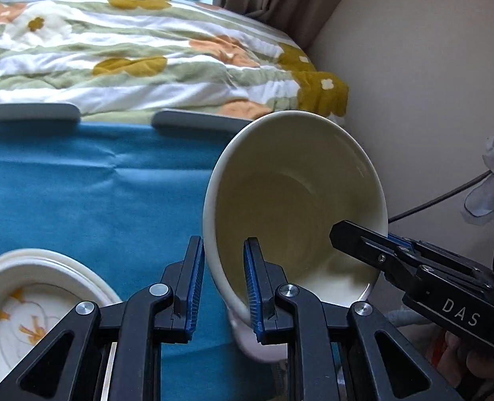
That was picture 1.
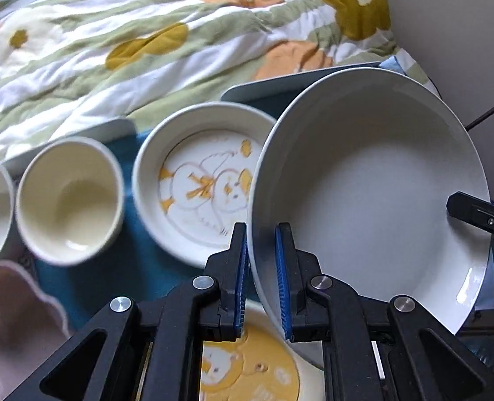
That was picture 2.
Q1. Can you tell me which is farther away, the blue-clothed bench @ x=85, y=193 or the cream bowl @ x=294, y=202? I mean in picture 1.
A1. blue-clothed bench

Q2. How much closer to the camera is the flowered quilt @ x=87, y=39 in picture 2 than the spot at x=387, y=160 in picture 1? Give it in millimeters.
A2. 364

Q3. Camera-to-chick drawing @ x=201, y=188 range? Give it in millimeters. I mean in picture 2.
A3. 275

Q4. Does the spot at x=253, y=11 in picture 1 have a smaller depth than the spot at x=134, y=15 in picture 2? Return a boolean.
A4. false

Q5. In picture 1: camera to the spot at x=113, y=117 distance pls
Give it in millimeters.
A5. 469

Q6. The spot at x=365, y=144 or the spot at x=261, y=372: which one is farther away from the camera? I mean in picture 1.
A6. spot at x=365, y=144

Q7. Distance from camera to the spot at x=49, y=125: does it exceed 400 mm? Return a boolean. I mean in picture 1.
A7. false

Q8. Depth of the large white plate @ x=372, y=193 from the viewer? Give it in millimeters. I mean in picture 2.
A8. 139

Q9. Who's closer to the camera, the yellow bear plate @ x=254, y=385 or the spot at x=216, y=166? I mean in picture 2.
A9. yellow bear plate @ x=254, y=385

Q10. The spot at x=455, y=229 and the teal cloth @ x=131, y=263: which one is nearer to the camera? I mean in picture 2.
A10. spot at x=455, y=229

